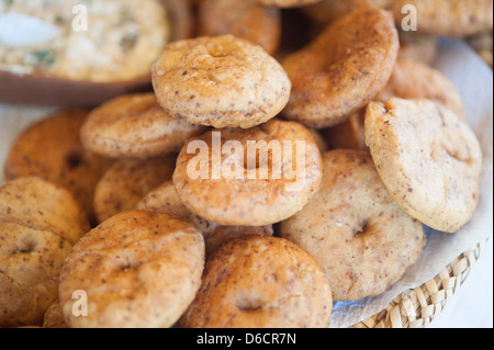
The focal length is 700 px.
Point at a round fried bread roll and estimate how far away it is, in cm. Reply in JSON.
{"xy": [260, 288], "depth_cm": 37.1}
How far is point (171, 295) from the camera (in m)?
0.35
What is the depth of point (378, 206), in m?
0.42
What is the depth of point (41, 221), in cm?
42.3
